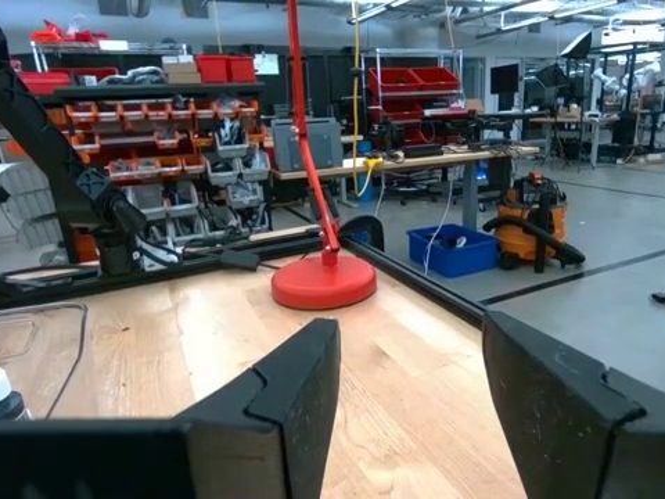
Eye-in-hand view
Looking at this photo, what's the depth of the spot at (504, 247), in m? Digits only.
2.696
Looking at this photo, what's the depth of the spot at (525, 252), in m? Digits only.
2.634
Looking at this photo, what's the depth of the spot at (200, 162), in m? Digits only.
2.171
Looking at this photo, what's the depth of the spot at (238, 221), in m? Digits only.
2.283
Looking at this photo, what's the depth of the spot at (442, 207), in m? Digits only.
4.048
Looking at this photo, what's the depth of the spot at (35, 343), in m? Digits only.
0.541
